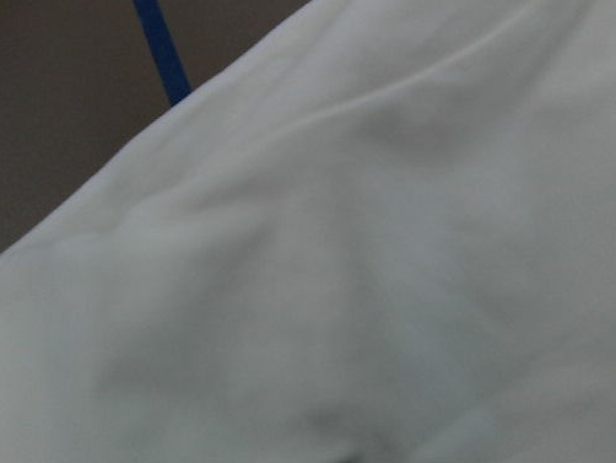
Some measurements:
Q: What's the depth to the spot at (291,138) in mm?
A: Approximately 184 mm.
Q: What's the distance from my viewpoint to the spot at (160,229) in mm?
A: That's 194 mm.
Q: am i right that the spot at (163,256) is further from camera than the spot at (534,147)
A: Yes
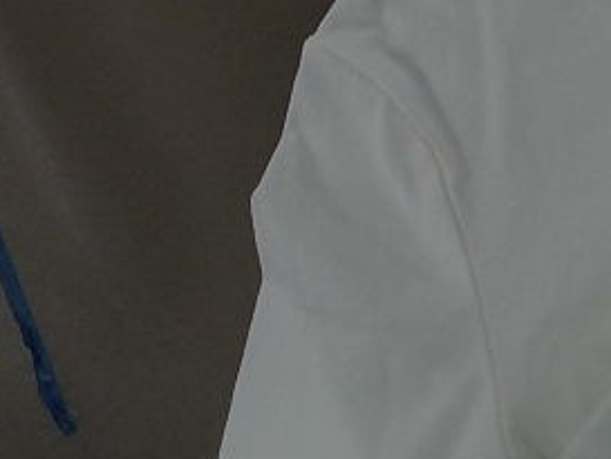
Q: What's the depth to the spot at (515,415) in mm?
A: Approximately 329 mm.
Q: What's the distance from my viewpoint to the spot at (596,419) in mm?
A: That's 209 mm.
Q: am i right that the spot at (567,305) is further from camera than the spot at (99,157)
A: No
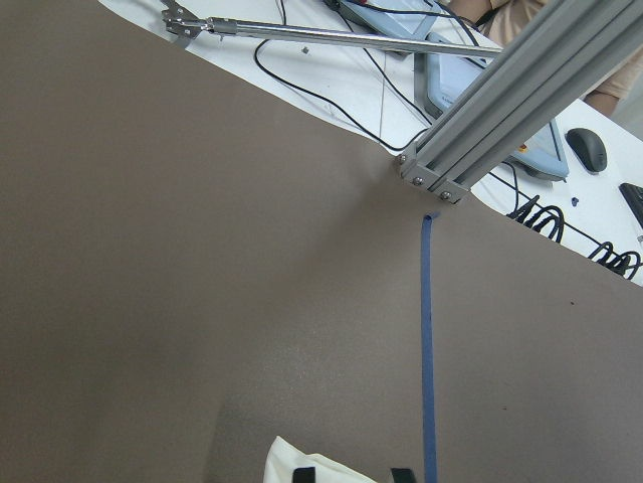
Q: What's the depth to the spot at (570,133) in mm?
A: Approximately 970 mm.
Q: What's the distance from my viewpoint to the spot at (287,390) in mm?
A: That's 278 mm.
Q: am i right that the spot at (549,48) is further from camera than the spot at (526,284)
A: No
